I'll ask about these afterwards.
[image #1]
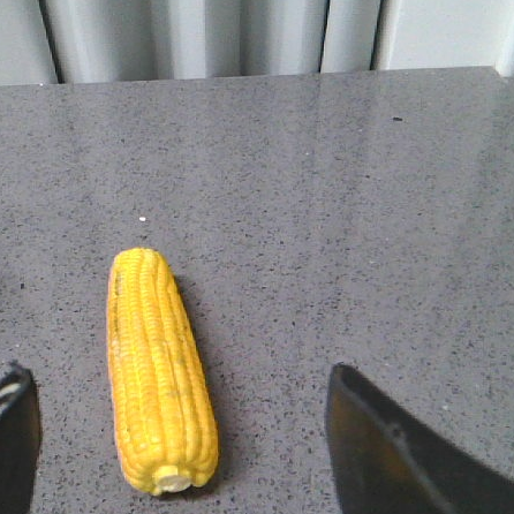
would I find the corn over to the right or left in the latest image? left
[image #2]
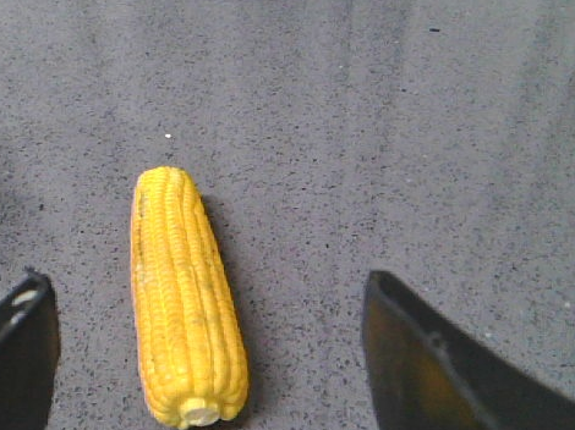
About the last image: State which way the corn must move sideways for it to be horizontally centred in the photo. right
